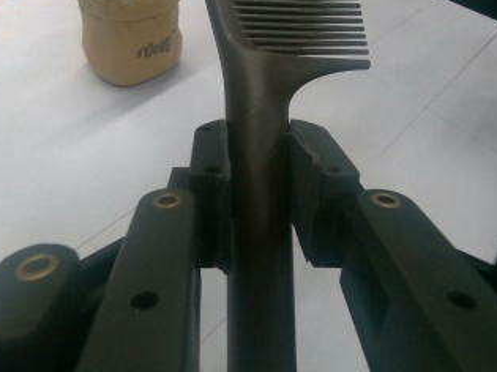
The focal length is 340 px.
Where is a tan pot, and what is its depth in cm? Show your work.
Pixel: (131, 35)
Edges: (82, 39), (180, 39)
Apparent size = 180 - 82 = 98 px
Real size: about 7.9 cm
Depth = focal length * real size / apparent size = 340 * 7.9 / 98 = 27.4 cm
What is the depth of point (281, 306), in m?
0.092
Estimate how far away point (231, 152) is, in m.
0.100
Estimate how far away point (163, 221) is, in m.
0.071
